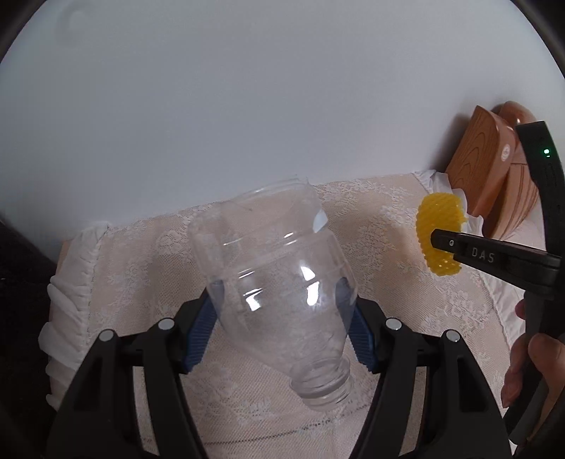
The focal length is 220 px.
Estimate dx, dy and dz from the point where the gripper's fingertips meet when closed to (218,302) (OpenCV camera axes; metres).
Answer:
(-0.031, 0.003, -0.024)

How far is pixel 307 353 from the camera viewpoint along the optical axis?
93 mm

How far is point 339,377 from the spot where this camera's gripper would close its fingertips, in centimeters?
6.5

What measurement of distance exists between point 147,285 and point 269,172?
0.702 feet

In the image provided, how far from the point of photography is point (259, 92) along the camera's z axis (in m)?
0.193

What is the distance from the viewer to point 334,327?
3.61 inches

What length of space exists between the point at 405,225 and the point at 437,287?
0.104m

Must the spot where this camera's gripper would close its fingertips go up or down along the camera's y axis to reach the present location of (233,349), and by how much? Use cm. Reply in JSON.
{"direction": "down", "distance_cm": 8.1}

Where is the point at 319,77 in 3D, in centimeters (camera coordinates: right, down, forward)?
(4.4, -16.5, 19.1)

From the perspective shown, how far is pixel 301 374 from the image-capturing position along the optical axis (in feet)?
0.313

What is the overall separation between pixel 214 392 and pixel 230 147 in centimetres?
26.4

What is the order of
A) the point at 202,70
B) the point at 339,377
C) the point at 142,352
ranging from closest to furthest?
the point at 142,352 < the point at 339,377 < the point at 202,70

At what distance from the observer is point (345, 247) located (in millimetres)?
260

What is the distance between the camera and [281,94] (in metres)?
0.200

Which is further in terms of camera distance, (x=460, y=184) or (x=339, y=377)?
(x=460, y=184)

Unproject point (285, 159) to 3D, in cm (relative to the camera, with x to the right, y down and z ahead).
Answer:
(0.8, -9.2, 27.3)

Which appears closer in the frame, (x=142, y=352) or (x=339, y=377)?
(x=142, y=352)

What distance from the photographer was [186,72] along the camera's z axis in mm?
153

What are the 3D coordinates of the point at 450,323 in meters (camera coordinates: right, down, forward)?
(0.215, 0.117, 0.189)

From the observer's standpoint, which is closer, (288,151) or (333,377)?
(333,377)

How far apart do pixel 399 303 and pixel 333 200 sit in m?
0.169

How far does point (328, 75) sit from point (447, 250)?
0.217 metres

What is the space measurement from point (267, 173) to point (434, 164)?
0.350 m

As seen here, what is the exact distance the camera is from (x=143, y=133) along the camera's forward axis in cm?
18.8

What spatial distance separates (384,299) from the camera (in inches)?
8.60

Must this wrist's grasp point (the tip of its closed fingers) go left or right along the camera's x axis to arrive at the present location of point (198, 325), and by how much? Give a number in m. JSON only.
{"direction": "left", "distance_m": 0.033}

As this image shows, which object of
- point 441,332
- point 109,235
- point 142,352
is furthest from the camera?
point 109,235
